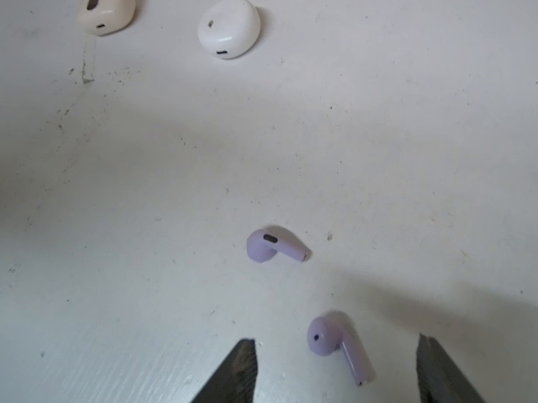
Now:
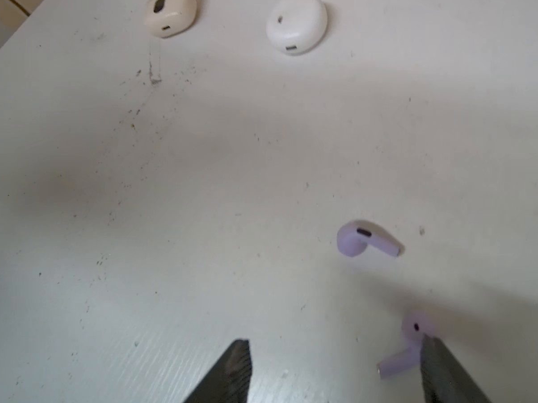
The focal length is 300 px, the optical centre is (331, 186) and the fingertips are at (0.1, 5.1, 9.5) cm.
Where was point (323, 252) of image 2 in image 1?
[236, 258]
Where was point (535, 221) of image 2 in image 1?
[433, 226]
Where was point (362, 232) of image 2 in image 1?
[269, 239]
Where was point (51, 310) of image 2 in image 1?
out of view
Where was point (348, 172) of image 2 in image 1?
[267, 178]
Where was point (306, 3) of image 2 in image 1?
[237, 8]
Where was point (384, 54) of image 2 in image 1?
[311, 61]
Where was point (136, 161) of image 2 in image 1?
[61, 164]
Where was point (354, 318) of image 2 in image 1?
[259, 323]
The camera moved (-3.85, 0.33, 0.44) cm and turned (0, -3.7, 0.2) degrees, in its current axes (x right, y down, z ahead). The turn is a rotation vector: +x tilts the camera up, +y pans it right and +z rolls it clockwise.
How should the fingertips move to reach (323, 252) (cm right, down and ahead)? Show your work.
In image 1: (236, 258)
Lens distortion: small
Corrected for the turn = (236, 258) rotated by (0, 3.7, -0.2) degrees = (257, 257)
Disparity in x = 257 - 323 = -66 px
Pixels from centre = 257 - 331 = -74 px
Depth = (focal length * move right - pixels from centre * move ahead) / disparity = (300 * (-3.85) - (-74) * 0.44) / (-66) = (-1155 - (-32.56)) / (-66) = -1122.44 / (-66) = 17.0 cm
Right of the camera ~ -0.5 cm
Down from the camera ~ 3.5 cm
From the fingertips = (right, down, depth) - fingertips = (-0.5, 3.5, 17.0) - (0.1, 5.1, 9.5) = (-0.6, -1.6, 7.5) cm
Would the fingertips close on that exact spot? no
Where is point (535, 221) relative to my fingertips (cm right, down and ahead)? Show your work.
In image 1: (433, 226)
Lens distortion: small
Corrected for the turn = (433, 226) rotated by (0, 3.7, -0.2) degrees = (455, 227)
Disparity in x = 455 - 535 = -80 px
Pixels from centre = 455 - 331 = 124 px
Depth = (focal length * move right - pixels from centre * move ahead) / disparity = (300 * (-3.85) - 124 * 0.44) / (-80) = (-1155 - 54.56) / (-80) = -1209.56 / (-80) = 15.1 cm
Right of the camera ~ 10.2 cm
Down from the camera ~ 1.6 cm
From the fingertips = (right, down, depth) - fingertips = (10.2, 1.6, 15.1) - (0.1, 5.1, 9.5) = (10.1, -3.5, 5.6) cm
Would the fingertips close on that exact spot? no
